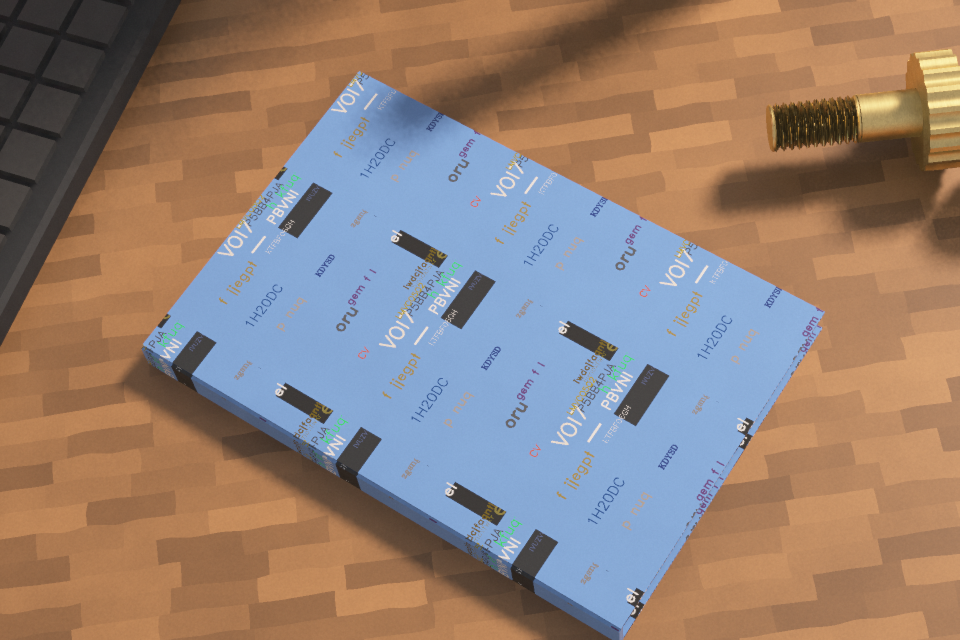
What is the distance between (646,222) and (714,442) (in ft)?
0.261

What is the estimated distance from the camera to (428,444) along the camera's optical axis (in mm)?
613

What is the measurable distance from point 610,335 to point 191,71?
0.602ft

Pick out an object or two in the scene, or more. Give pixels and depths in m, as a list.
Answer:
- book [488, 350]: 0.626 m

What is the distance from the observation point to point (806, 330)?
621 millimetres

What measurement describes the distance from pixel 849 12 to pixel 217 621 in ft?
0.974

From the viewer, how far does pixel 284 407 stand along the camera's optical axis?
0.623 m

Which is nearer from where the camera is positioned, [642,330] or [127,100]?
[642,330]

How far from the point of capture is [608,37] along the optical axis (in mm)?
691

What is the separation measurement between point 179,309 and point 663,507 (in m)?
0.168

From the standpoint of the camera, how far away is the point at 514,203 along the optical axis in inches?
25.60

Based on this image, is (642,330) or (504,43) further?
(504,43)

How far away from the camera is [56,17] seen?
2.272 ft

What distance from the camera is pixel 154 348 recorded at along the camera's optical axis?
25.04 inches

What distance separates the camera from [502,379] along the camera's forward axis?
24.47 inches

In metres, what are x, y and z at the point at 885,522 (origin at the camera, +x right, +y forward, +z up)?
(0.122, 0.603, -0.061)

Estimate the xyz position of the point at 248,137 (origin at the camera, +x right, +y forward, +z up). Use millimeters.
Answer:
(-79, 684, 62)

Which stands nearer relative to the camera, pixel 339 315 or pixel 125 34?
pixel 339 315
